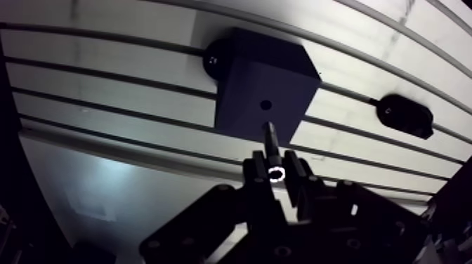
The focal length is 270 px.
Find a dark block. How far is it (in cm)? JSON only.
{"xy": [269, 81], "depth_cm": 21.1}
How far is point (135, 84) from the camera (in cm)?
29.6
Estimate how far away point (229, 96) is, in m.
0.22
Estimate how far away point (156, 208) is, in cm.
44.7
